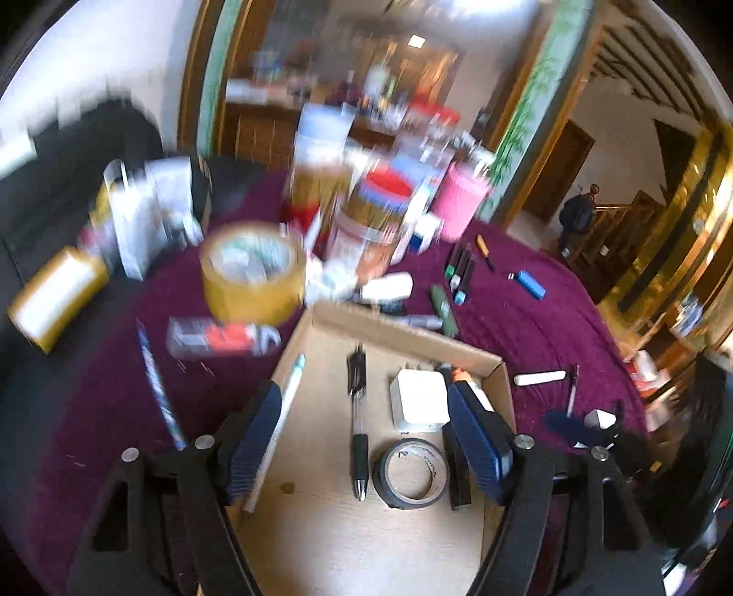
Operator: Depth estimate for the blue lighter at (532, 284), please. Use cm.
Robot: 50.5 cm
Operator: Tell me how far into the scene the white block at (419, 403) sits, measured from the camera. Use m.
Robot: 0.225 m
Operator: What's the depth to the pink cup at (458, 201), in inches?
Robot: 18.5 in
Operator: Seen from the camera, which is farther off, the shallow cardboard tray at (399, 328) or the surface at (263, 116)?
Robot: the surface at (263, 116)
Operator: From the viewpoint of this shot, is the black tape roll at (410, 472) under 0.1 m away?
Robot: no
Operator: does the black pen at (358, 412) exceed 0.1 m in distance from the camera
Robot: yes
